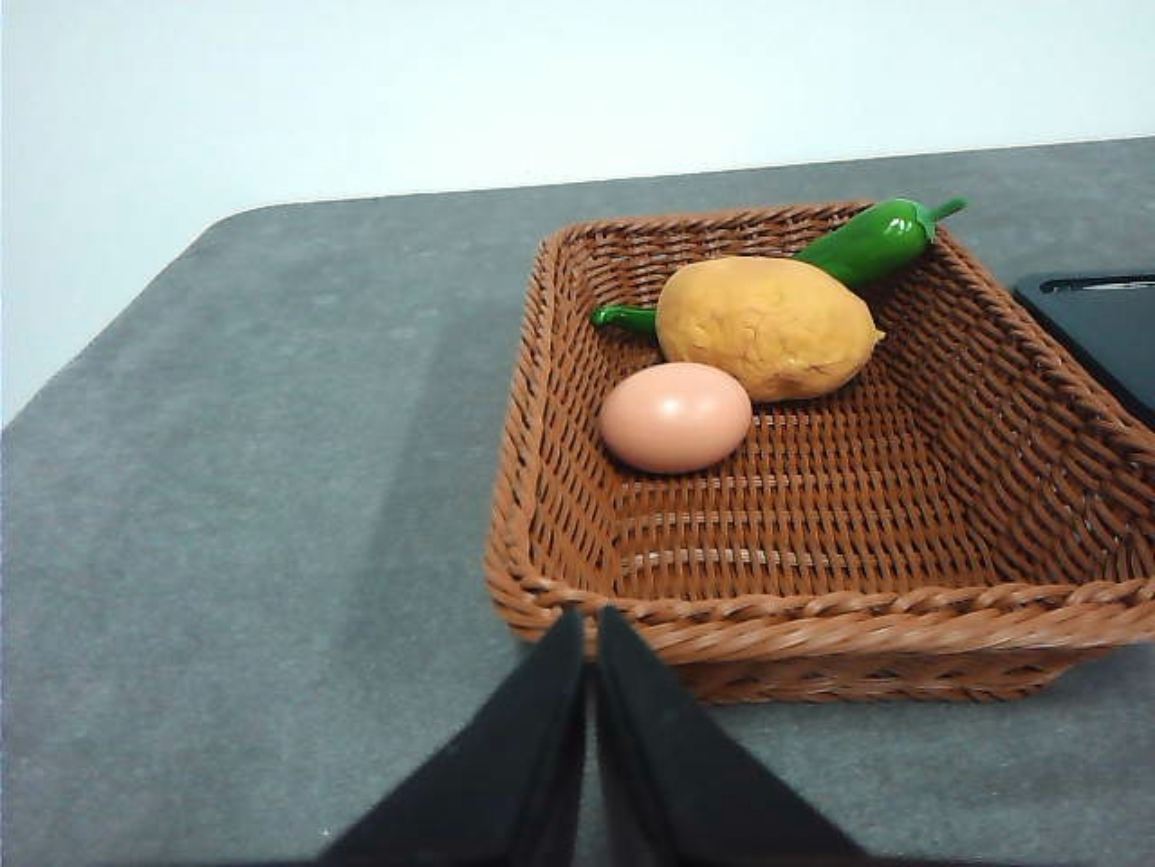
### Suppose something hits the green pepper located at (885, 235) on the side opposite the egg located at (675, 416). Does the green pepper located at (885, 235) move right or left in the image?
left

### Seen through the front of a slide of this image, which side holds the wicker basket located at (932, 531), right or left?
right

### Rotating the picture 90 degrees counterclockwise, which would sit farther left, the egg located at (675, 416) or the green pepper located at (885, 235)?
the green pepper

### Of the egg located at (675, 416) or the green pepper located at (885, 235), which one would someone be wrong to call the one on the left in this photo?
the green pepper

### Counting pixel rows from the top of the image, which of the green pepper located at (885, 235) or the egg located at (675, 416) has the higher row index?
the egg

